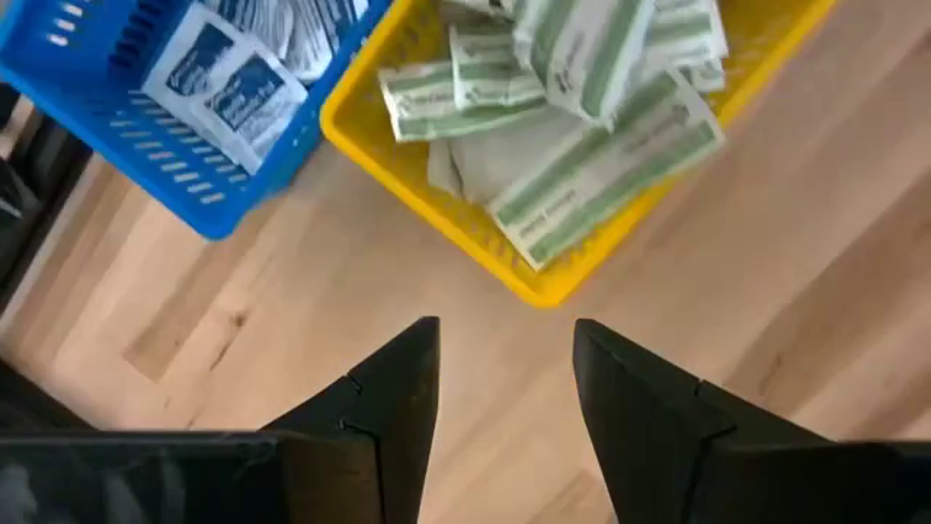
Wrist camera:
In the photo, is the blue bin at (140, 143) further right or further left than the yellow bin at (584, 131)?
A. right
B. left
B
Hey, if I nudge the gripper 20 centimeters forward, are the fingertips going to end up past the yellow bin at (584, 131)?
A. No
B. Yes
B
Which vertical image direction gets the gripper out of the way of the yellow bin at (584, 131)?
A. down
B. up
A
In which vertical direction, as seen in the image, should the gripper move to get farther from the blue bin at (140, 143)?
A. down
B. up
A
